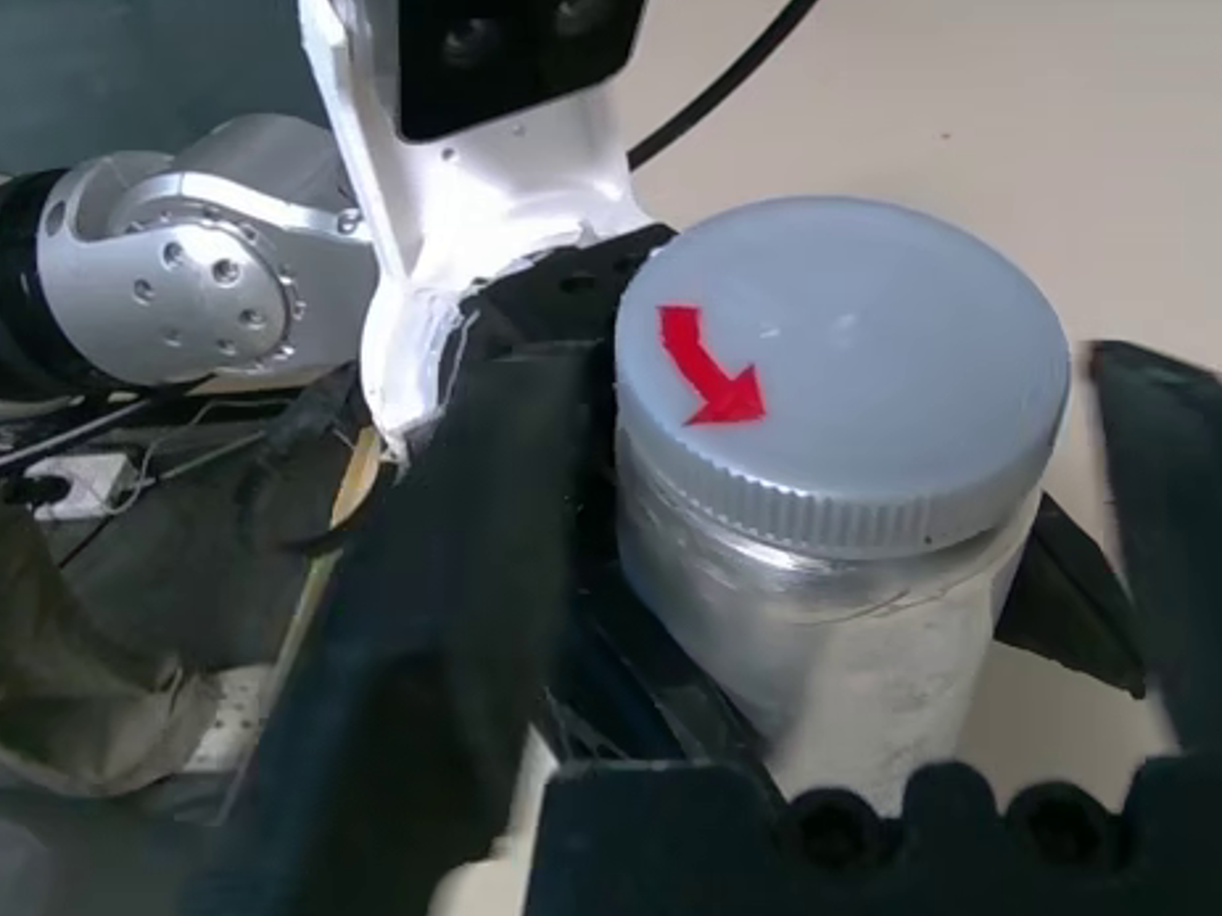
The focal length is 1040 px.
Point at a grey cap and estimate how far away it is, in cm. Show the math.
Location: (845, 378)
Endpoints: (618, 317), (1054, 433)
Apparent size = √((1054 - 618)² + (433 - 317)²) = 451 px
Actual size ≈ 5.2 cm
Depth = focal length × actual size / apparent size = 1040 × 5.2 / 451 = 12.0 cm
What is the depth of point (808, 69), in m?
0.62
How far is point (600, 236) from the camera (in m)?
0.20
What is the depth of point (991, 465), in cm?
11.1
